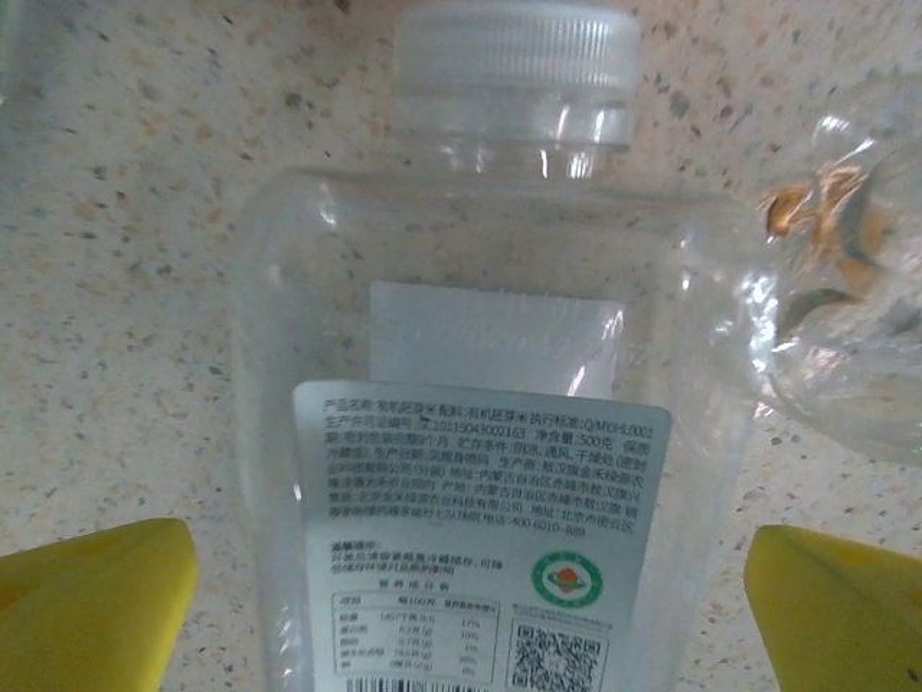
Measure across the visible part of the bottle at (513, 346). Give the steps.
True size ≈ 13.3 cm
Opposite edges: (234, 346), (770, 346)
Size in the image = 770 - 234 = 536 px
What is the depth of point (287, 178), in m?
0.128
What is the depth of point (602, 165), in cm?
12.2
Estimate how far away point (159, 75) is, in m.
0.123
